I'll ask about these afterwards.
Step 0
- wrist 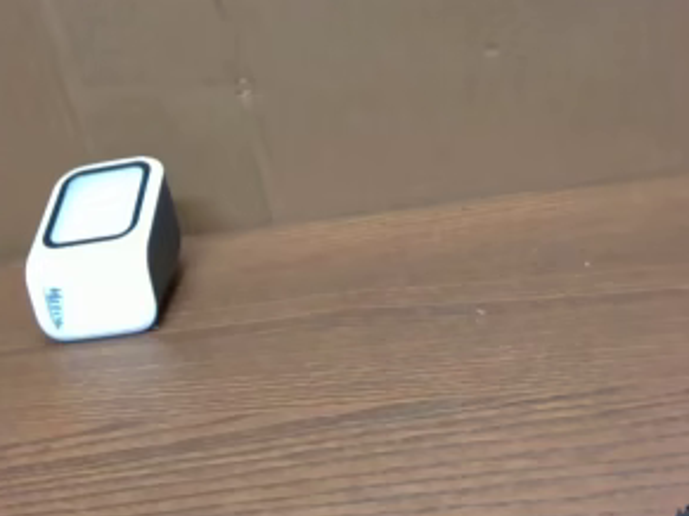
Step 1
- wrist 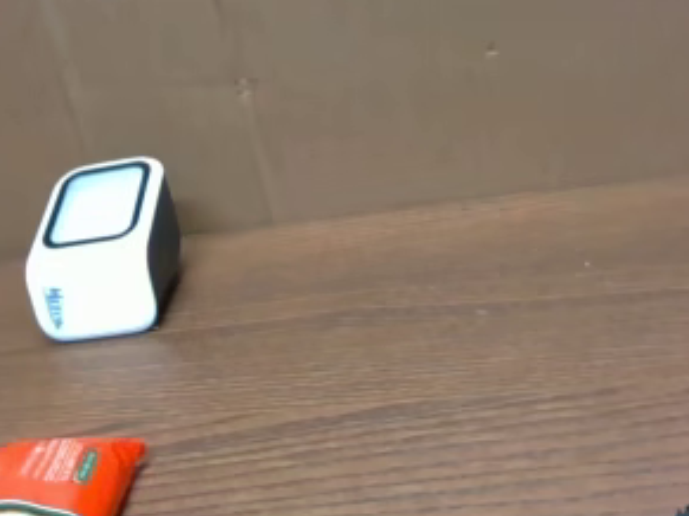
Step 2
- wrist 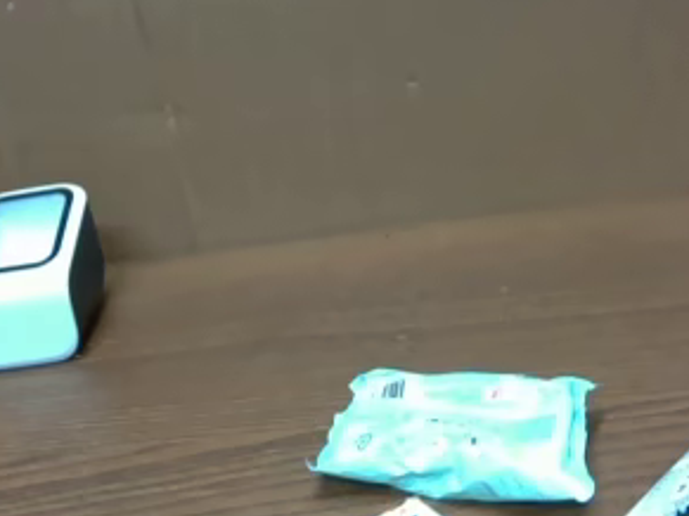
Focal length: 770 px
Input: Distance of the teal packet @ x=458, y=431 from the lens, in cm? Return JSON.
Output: {"estimate_cm": 35.7}
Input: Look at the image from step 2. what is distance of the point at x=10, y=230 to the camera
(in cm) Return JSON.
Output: {"estimate_cm": 54.4}
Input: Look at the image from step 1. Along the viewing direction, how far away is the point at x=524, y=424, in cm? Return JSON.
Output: {"estimate_cm": 38.5}
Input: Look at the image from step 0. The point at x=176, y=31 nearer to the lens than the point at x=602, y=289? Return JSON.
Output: {"estimate": false}
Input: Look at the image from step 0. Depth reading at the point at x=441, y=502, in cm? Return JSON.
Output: {"estimate_cm": 34.7}
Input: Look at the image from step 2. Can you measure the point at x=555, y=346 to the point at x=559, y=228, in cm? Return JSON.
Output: {"estimate_cm": 16.4}
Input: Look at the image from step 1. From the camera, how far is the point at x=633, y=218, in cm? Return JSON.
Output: {"estimate_cm": 56.2}
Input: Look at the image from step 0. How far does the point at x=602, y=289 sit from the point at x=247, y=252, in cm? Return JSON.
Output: {"estimate_cm": 28.1}
